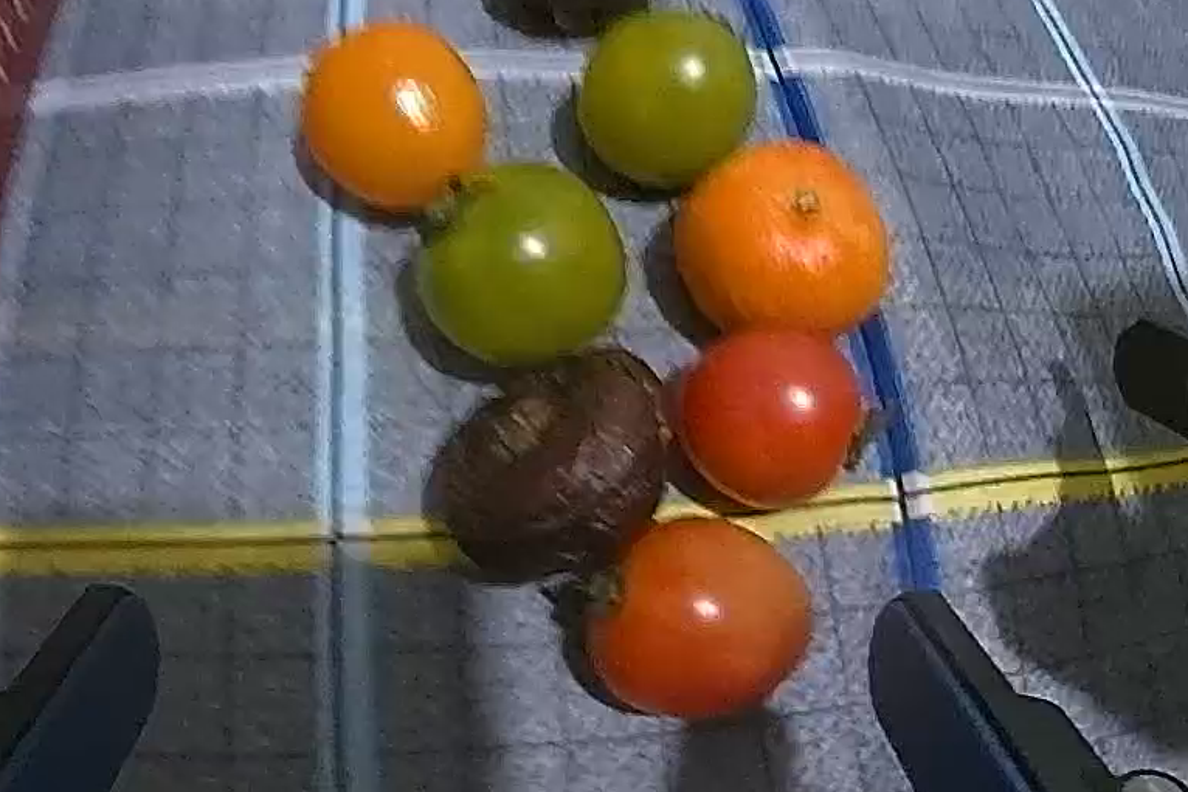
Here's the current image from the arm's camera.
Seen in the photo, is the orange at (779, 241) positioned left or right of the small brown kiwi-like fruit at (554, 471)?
Right.
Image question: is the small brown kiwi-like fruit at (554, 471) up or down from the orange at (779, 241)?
Down.
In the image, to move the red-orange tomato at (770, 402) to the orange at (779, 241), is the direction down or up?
Up.
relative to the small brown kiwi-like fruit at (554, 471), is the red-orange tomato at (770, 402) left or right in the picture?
Right.
